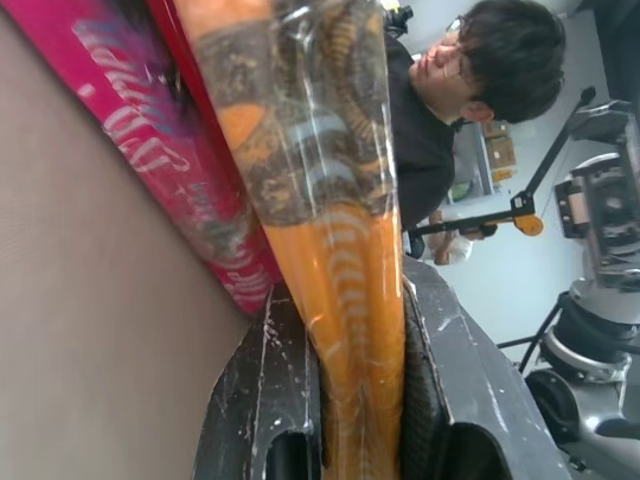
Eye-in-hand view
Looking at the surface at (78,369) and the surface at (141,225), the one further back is the surface at (141,225).
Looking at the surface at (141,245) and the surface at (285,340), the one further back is the surface at (141,245).
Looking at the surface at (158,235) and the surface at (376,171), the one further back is the surface at (158,235).
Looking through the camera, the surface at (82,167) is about 16.5cm away.
